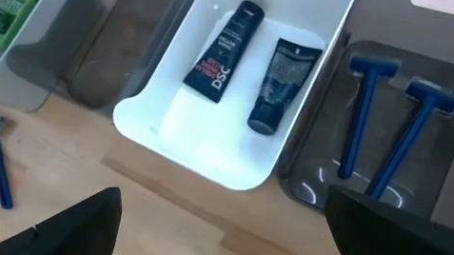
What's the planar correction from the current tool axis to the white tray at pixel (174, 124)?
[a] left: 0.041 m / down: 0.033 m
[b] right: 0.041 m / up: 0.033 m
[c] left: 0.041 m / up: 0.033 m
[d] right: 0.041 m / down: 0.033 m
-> [a] left: 0.041 m / down: 0.033 m
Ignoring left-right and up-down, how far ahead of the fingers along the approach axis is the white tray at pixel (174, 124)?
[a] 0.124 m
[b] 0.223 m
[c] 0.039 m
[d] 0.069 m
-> [b] 0.223 m
